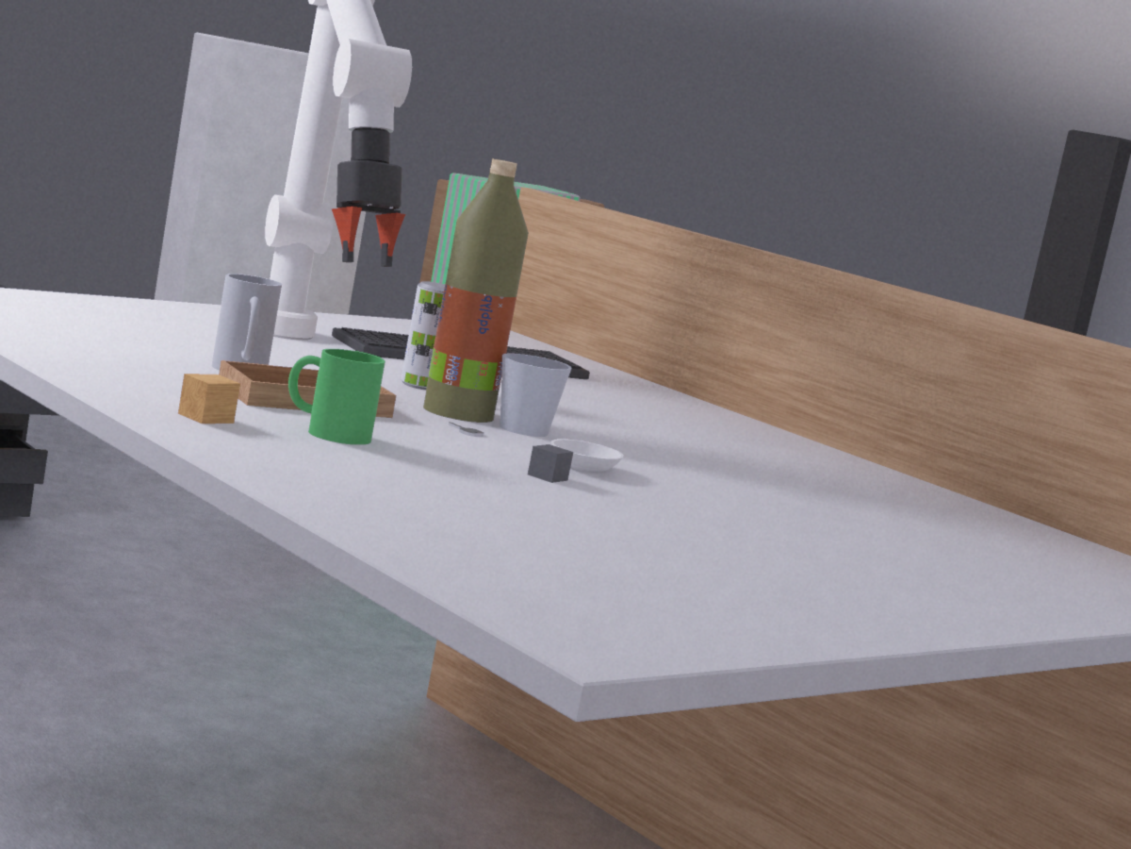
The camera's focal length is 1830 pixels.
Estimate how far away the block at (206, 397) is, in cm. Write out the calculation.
Actual size ≈ 5.8 cm
Endpoints: (181, 394), (236, 402)
Apparent size = √((236 - 181)² + (402 - 394)²) = 56 px
Depth = focal length · actual size / apparent size = 1830 · 5.8 / 56 = 189.5 cm
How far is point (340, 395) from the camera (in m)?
1.941
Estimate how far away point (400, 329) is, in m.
2.832
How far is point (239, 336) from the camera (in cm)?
220.9
